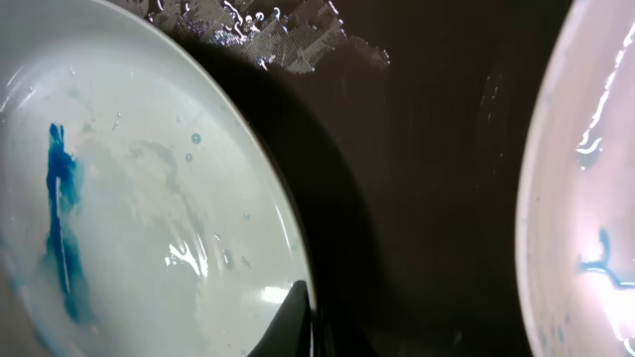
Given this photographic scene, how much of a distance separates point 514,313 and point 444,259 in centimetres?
2.1

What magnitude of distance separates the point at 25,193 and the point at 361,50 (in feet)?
0.514

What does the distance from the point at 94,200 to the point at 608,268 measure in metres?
0.161

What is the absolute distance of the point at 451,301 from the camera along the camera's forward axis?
0.295ft

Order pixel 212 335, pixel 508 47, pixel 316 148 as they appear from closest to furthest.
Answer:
pixel 508 47 → pixel 316 148 → pixel 212 335

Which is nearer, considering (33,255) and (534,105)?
(534,105)

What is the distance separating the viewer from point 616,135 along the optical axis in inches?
2.57

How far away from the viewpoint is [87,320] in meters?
0.142

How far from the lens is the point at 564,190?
0.071m

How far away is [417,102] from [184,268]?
98mm

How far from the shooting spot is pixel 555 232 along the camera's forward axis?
73 millimetres

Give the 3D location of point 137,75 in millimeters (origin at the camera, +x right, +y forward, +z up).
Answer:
(-58, 105, 33)

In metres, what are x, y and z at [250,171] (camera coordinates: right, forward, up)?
(-0.020, 0.099, 0.002)

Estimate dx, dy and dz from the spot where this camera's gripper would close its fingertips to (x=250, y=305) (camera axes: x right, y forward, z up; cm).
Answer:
(-2.2, 1.4, -0.9)

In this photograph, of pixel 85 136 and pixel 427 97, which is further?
pixel 85 136

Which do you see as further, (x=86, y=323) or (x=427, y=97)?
(x=86, y=323)

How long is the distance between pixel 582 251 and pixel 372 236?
4.9 cm

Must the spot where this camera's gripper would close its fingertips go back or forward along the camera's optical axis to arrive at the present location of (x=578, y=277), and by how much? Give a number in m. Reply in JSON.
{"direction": "back", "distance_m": 0.023}

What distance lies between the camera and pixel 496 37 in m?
0.076

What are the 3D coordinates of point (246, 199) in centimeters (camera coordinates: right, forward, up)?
(-2.2, 10.3, -0.7)

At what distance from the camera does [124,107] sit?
0.364 ft

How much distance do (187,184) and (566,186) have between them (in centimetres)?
10.7

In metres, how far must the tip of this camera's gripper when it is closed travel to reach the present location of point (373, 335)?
0.024

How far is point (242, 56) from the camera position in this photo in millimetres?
99

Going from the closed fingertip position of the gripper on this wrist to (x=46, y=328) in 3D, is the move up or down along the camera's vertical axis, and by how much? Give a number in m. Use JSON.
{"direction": "down", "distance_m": 0.040}

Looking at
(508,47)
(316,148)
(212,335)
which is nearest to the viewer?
(508,47)

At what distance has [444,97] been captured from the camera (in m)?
0.082
